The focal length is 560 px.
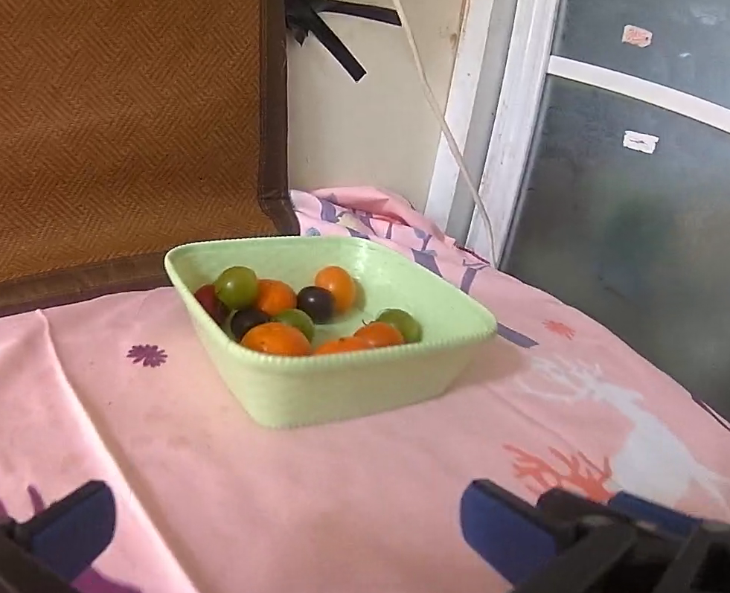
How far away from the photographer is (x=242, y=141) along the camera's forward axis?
51.1 cm

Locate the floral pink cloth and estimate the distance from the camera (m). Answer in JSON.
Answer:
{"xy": [207, 440], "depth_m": 0.262}

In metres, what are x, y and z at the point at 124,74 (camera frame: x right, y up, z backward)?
(-0.197, 0.195, -0.416)

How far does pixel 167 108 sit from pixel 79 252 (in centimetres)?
14.9

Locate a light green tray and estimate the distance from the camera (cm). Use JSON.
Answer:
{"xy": [356, 388], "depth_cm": 28.3}

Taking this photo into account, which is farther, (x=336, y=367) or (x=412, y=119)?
(x=412, y=119)

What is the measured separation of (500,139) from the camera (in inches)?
26.68

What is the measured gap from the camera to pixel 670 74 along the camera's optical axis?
48.4 centimetres

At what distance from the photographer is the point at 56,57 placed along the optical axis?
1.222 feet

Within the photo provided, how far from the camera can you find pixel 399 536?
231 mm

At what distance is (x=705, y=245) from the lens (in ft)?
1.63

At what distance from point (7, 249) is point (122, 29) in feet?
0.70

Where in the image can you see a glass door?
[690, 142]

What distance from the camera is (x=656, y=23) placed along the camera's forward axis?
48.2cm

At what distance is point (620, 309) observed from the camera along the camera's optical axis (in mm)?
595

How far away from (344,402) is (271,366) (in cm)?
5.9

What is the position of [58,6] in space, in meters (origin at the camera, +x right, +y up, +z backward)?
(-0.234, 0.243, -0.353)

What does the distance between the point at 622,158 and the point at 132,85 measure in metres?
0.49

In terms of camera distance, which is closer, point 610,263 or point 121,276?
point 121,276

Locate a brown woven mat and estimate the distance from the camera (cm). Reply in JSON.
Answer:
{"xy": [74, 106], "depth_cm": 39.9}
